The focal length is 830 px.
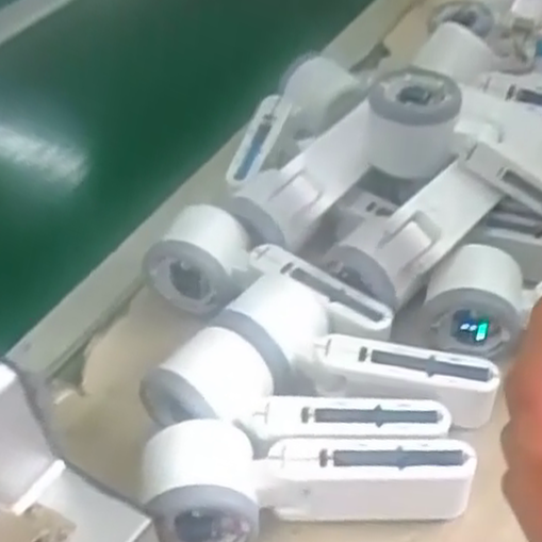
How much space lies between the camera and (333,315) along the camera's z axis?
19.35 inches

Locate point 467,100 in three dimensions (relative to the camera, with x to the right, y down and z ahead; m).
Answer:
(0.126, -0.109, 0.525)

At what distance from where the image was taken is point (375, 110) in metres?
0.521

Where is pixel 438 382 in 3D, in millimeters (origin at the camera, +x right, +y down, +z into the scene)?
(92, 61, 450)

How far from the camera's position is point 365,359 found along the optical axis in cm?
45.9

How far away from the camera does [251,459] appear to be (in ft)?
1.403

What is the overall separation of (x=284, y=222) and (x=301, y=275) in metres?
0.043

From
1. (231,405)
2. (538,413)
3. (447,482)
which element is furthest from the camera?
(231,405)

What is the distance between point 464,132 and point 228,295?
0.180 m

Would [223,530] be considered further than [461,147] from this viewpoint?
No

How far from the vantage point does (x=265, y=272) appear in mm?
516

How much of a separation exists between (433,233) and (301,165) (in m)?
0.099

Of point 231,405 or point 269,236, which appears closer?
point 231,405

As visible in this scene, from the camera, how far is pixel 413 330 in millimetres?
509

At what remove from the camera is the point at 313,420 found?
43.6 centimetres

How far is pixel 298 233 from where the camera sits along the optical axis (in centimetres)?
54.3

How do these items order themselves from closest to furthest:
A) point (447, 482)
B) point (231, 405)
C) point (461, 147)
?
point (447, 482), point (231, 405), point (461, 147)

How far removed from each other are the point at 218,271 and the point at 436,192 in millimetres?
142

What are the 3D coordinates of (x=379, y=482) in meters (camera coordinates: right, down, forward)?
(0.054, 0.105, 0.407)

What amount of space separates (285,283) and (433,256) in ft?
0.300

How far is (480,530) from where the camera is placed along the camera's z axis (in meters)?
0.420

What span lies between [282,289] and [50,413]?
0.502ft

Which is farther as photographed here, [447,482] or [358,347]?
[358,347]
